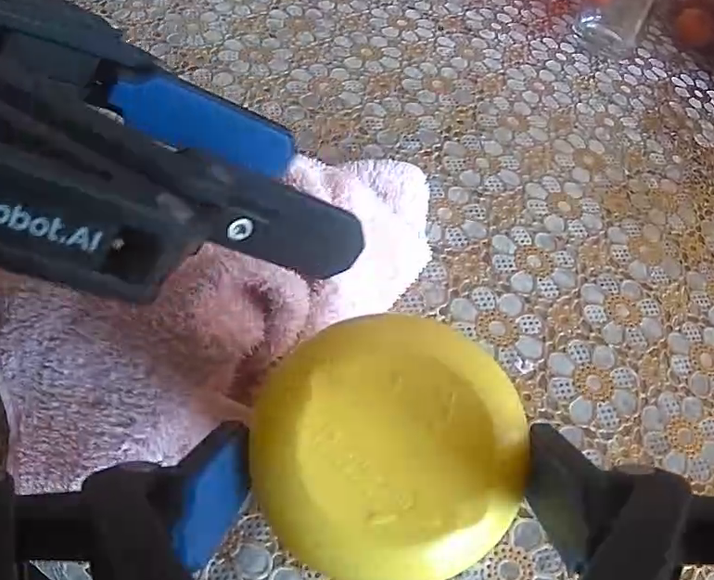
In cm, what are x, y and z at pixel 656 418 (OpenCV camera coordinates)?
(13.1, 5.7, 28.1)

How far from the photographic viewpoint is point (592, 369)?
292 millimetres

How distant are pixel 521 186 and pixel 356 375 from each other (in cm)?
25.4

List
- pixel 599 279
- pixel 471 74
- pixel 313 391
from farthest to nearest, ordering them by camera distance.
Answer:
pixel 471 74, pixel 599 279, pixel 313 391

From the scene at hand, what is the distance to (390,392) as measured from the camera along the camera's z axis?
12.5 centimetres

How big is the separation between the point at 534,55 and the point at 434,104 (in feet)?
0.33

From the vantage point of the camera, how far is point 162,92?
203 millimetres

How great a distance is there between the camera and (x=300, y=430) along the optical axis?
0.12 meters

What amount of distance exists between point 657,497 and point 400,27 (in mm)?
396

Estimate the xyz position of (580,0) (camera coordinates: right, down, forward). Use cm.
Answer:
(17.5, -22.8, 49.1)

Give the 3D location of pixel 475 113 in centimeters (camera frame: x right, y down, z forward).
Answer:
(6.8, -10.1, 38.5)

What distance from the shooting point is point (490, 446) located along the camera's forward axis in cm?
12.2

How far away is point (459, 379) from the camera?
12.6 cm

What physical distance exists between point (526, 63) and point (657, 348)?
21.6 centimetres

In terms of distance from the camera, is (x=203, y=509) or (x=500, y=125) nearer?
(x=203, y=509)

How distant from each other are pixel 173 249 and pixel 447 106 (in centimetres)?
28.7

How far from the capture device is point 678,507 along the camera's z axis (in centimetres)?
8.1

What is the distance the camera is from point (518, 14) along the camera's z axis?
18.19 inches

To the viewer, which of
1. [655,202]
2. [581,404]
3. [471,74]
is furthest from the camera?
[471,74]

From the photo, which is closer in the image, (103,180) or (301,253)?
(103,180)

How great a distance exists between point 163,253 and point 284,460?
0.145 feet

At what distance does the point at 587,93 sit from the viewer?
1.366 ft

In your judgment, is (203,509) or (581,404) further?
(581,404)
